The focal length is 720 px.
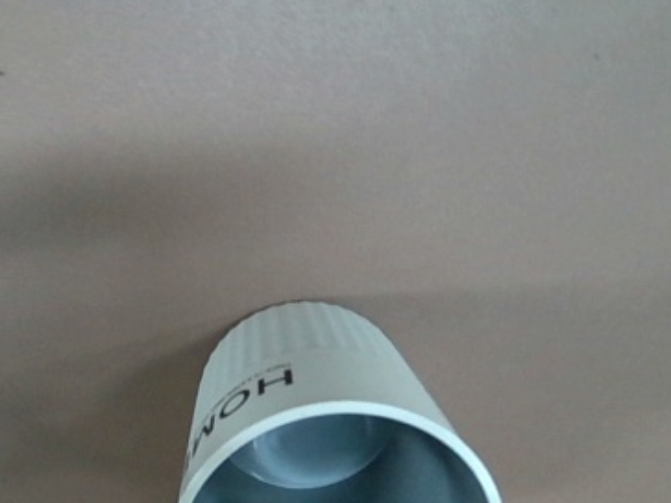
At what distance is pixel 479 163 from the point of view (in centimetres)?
24.9

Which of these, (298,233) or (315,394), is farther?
(298,233)

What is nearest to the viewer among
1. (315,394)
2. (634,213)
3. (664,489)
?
(315,394)

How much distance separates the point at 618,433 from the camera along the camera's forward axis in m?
0.279

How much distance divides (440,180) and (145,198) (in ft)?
0.324

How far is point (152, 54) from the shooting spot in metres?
0.227

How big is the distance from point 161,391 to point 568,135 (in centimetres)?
16.4

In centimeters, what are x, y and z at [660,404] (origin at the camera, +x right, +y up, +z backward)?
(12.0, -5.8, -27.8)

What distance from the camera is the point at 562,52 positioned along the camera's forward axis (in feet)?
0.799

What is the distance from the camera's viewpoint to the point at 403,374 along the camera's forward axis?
210 mm

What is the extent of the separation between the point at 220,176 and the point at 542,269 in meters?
0.116

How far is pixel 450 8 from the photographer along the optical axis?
236mm

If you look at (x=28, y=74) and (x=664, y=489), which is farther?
(x=664, y=489)

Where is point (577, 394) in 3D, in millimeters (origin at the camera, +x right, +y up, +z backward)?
(89, -54, -273)

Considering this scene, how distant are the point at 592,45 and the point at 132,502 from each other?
0.226m

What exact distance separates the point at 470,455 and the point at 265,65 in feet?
0.442

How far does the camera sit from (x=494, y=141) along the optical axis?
0.247 meters

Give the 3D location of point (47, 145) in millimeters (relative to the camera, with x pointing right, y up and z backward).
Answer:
(-94, 35, -229)

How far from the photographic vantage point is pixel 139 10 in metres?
0.224

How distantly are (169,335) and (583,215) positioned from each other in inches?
5.83

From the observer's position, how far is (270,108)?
0.773 feet

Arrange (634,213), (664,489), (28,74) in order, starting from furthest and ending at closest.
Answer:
(664,489) → (634,213) → (28,74)

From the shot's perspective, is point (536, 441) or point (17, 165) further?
point (536, 441)
